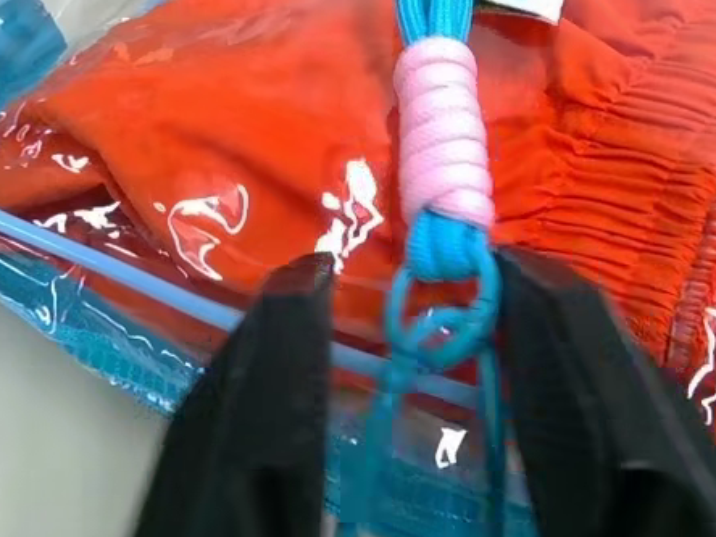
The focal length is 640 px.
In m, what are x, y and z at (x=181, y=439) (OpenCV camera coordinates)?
(-0.018, 0.018, 0.067)

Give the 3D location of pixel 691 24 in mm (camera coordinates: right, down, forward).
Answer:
(66, -48, 120)

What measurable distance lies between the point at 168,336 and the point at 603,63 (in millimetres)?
94

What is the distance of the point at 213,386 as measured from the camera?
0.232 feet

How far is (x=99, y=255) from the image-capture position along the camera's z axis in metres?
0.11

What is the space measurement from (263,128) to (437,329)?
0.169ft

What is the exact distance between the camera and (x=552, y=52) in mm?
121

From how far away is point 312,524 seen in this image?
0.219ft

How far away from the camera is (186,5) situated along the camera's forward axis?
13.1 cm

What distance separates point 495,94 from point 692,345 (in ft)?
0.19

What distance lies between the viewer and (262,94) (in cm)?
12.0

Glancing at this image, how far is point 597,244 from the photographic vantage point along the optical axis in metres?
0.10

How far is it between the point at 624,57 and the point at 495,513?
86mm

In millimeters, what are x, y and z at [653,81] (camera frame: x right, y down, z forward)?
(54, -34, 112)

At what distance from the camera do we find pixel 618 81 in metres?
0.12

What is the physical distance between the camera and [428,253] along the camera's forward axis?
9.4cm

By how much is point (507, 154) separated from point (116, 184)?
0.234 ft

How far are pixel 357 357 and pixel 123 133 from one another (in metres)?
0.06
